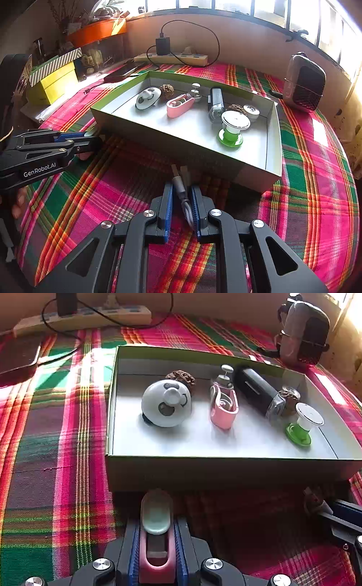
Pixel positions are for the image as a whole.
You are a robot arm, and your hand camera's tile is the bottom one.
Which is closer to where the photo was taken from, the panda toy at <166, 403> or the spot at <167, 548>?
spot at <167, 548>
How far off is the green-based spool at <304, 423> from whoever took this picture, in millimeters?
194
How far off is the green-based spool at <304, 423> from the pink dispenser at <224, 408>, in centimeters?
8
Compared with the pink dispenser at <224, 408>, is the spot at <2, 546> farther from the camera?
no
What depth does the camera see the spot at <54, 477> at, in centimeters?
13
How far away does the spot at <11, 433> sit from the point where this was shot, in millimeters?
151
